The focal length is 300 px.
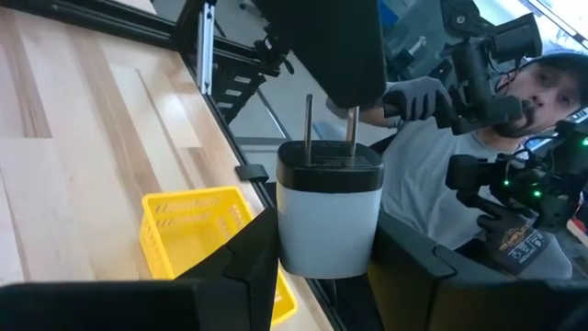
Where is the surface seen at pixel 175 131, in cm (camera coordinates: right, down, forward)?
(-17.7, -5.5, 43.3)

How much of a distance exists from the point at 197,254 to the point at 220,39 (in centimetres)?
50.7

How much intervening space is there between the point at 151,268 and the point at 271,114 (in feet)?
7.54

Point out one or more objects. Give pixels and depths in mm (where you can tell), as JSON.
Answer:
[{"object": "person wearing grey gloves", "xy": [418, 96]}, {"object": "white charger plug", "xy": [330, 221], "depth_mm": 80}]

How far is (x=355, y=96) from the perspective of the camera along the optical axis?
66mm

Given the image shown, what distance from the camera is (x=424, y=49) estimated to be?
3868 millimetres

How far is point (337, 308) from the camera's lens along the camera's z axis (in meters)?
0.42

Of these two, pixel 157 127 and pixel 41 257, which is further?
pixel 157 127

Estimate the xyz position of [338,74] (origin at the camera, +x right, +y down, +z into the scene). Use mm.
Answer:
(9, -20, 65)

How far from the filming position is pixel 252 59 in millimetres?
710

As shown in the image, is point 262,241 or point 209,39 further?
point 209,39

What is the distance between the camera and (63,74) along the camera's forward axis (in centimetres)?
37.0

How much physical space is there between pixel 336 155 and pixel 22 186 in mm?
316

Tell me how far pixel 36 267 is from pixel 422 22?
450.3 centimetres

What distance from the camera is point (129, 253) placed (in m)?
0.29

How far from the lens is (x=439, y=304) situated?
0.06m

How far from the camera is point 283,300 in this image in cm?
30.7
